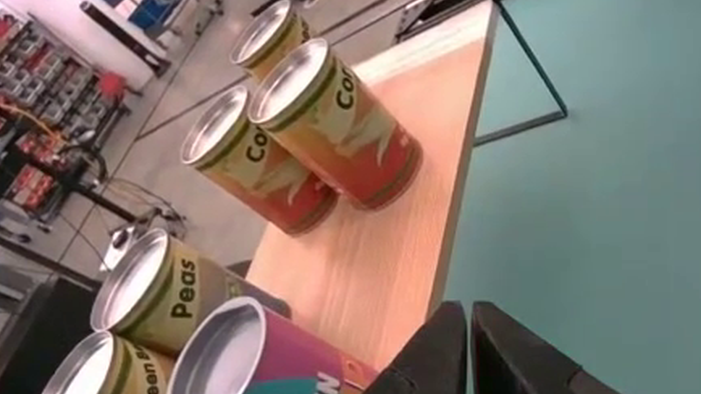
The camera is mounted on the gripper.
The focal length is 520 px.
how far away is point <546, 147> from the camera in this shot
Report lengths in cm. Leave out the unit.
49.2
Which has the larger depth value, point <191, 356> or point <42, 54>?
point <42, 54>
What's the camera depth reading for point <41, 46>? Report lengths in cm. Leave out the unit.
522.1
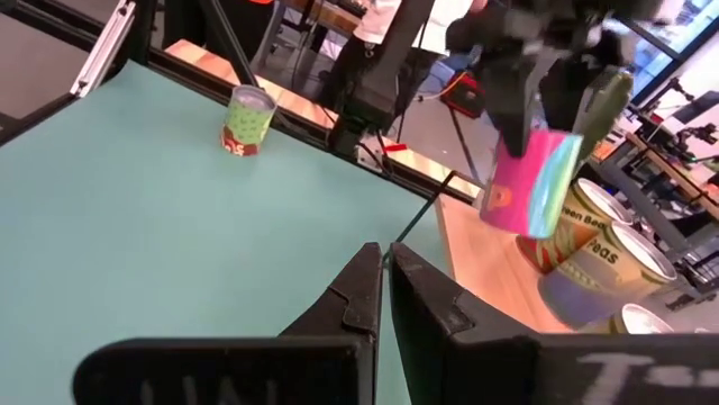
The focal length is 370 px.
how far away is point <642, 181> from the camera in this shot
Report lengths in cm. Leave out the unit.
353.7
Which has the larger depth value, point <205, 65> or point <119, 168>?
point <205, 65>
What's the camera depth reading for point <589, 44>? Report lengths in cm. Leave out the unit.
28.2
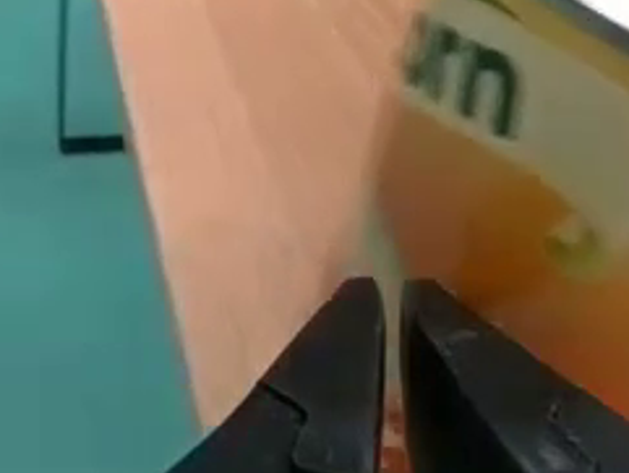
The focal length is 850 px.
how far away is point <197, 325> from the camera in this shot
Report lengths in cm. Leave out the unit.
16.8
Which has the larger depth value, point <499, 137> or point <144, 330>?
point <144, 330>
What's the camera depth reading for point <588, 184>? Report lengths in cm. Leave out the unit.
9.3
